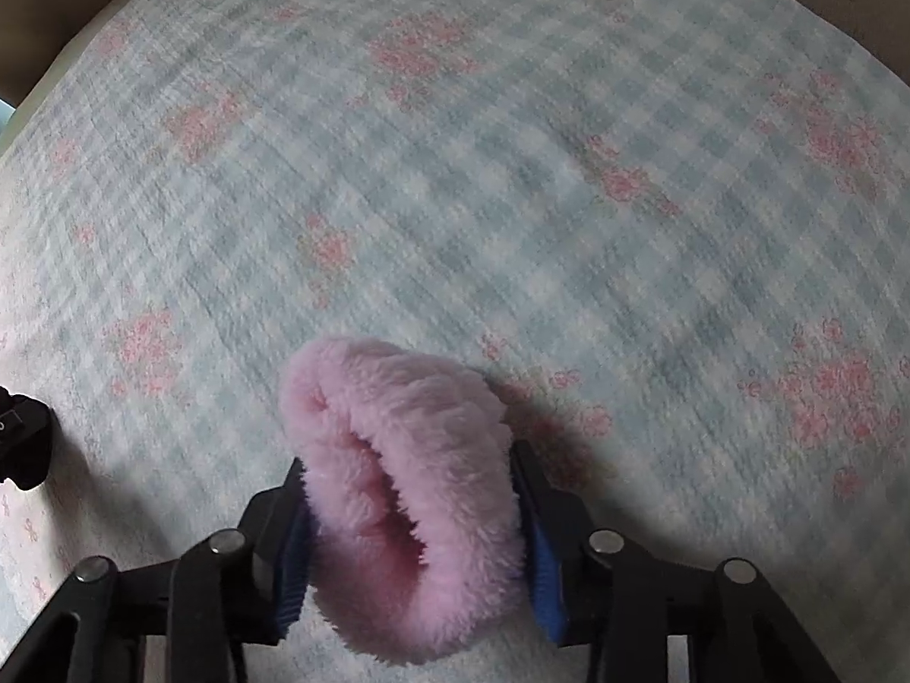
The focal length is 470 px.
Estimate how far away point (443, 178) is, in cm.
15.2
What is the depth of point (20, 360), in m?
0.218
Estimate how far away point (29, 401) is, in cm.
18.8
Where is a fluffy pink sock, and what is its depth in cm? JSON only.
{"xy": [411, 493], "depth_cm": 9.1}
